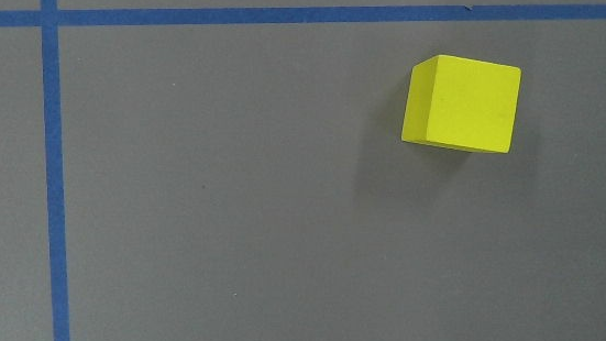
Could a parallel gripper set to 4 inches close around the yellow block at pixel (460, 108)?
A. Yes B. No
A.
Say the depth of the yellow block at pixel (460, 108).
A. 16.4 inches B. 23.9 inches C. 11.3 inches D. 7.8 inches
C.
